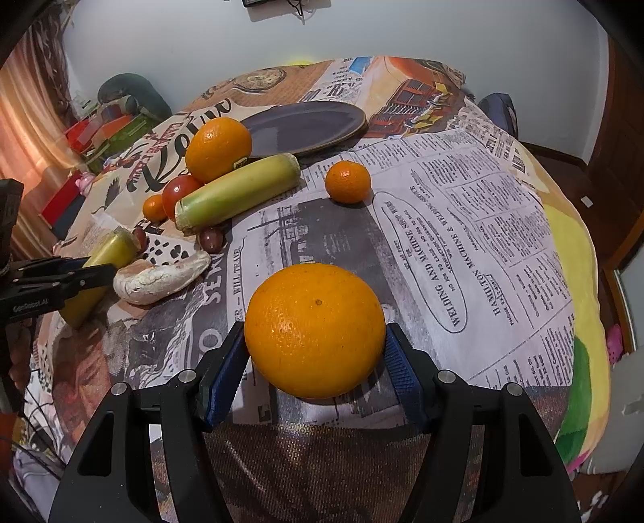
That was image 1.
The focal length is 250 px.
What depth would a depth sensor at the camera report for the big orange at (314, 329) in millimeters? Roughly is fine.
90 mm

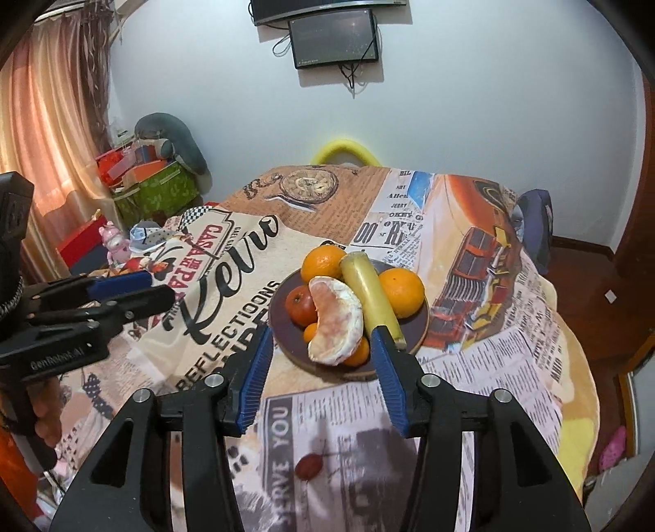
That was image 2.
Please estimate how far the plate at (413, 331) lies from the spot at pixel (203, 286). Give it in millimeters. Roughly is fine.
295 mm

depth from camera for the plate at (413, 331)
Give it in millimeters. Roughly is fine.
268 mm

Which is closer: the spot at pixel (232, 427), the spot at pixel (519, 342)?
the spot at pixel (232, 427)

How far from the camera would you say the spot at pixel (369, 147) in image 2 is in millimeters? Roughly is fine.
1166 mm

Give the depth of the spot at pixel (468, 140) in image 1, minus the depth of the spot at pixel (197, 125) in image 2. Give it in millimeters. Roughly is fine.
-1040 mm

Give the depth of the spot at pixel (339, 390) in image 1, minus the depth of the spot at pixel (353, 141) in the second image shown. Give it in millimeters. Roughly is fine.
-1073 mm

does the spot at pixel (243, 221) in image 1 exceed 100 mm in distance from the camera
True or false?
true

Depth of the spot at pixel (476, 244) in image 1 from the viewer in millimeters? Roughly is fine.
146 mm

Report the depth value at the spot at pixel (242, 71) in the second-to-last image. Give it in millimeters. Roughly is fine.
1025 mm

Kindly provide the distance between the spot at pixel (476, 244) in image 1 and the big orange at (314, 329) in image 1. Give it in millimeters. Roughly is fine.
131 mm

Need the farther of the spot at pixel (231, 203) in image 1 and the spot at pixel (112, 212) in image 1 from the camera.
the spot at pixel (112, 212) in image 1

